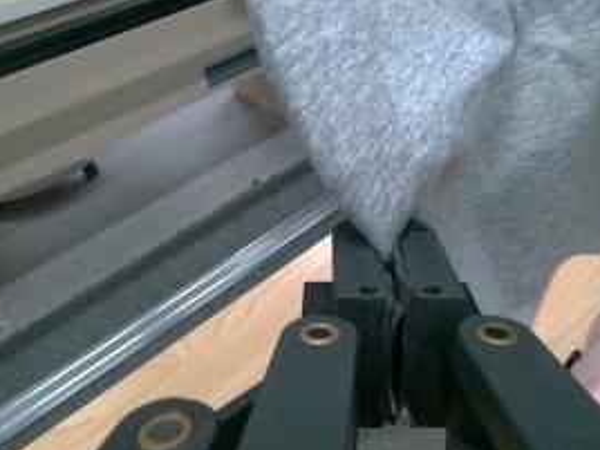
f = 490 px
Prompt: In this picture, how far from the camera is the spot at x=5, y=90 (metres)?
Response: About 1.122 m from the camera.

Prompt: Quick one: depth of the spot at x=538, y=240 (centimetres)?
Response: I'd estimate 16.3 cm.

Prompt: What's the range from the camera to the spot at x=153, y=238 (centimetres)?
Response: Its depth is about 149.2 cm.

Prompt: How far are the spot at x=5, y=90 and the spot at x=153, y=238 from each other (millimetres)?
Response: They're about 548 mm apart.

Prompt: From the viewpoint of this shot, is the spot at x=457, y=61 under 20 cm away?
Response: Yes.

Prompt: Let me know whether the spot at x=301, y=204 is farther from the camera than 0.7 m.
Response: Yes.

